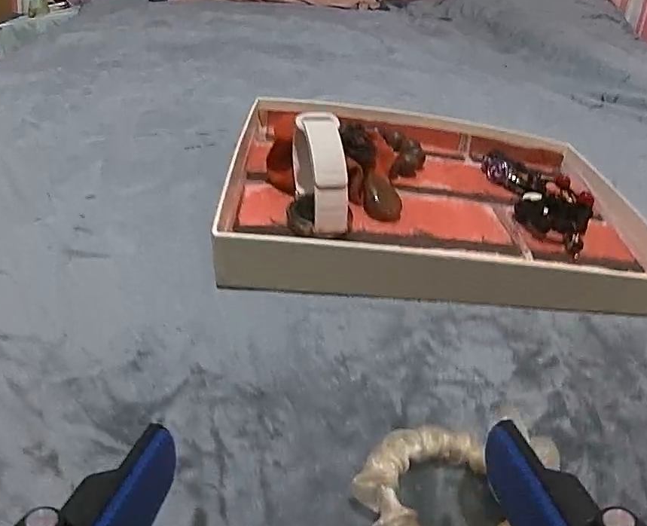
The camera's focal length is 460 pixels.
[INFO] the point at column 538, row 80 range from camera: 0.859 m
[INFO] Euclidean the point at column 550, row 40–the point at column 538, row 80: 0.259 m
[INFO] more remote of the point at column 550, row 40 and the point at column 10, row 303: the point at column 550, row 40
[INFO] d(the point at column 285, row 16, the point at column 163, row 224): 0.939 m
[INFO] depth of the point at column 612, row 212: 0.367 m
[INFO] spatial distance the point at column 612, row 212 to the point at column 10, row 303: 0.472 m
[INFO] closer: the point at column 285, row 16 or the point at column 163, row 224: the point at column 163, row 224
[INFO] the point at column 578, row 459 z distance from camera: 0.178 m
